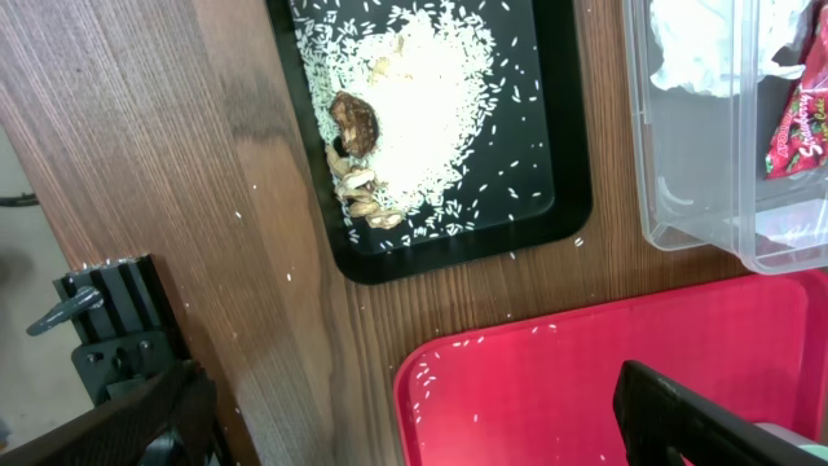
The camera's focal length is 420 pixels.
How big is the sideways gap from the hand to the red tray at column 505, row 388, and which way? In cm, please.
8.2 cm to the right

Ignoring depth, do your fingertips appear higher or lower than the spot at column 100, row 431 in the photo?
higher

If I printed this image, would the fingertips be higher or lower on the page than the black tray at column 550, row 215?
lower

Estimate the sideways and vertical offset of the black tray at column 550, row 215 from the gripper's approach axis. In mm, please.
110 mm to the right and 64 mm down

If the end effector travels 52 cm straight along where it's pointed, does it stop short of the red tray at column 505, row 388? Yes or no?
no

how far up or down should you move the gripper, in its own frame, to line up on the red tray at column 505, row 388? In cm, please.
22.1 cm down

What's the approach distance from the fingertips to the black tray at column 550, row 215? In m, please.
roughly 0.241 m

